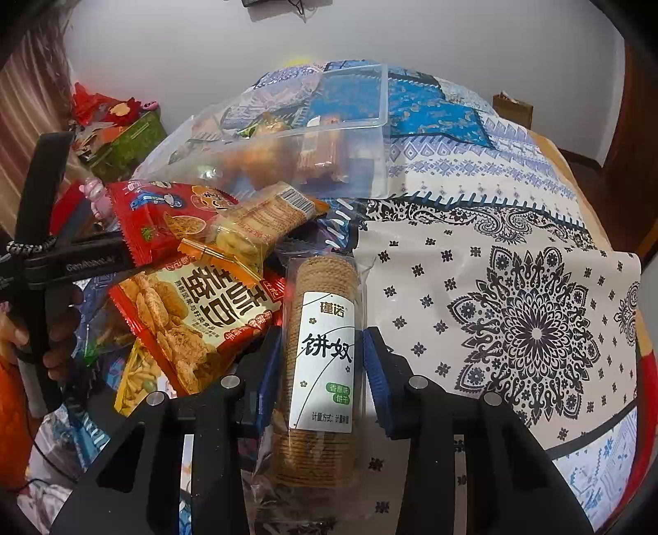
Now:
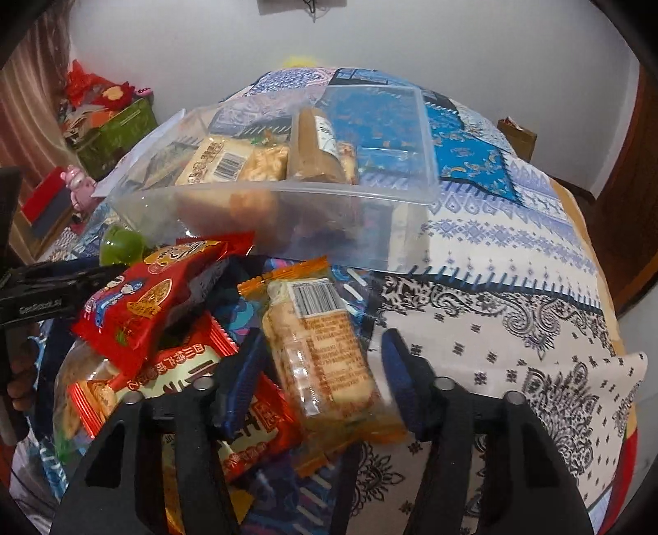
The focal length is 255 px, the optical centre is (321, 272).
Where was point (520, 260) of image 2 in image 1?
[488, 183]
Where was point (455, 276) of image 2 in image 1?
[428, 197]
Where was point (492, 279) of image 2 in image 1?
[462, 198]
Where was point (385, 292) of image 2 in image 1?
[368, 212]
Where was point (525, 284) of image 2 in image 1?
[495, 201]
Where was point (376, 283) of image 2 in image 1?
[360, 206]
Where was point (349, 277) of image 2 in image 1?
[339, 205]
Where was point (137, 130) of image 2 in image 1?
[148, 142]
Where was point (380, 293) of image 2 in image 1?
[364, 213]
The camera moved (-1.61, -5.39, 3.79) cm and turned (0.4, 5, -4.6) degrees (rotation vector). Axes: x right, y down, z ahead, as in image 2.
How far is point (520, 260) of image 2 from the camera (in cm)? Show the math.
Same point in image 1: (488, 183)
Lens distortion: too large to triangulate
Depth by eye ≈ 14.7 cm
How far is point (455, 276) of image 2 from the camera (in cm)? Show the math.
Same point in image 1: (428, 197)
Lens distortion: too large to triangulate
Depth by eye ≈ 15.3 cm
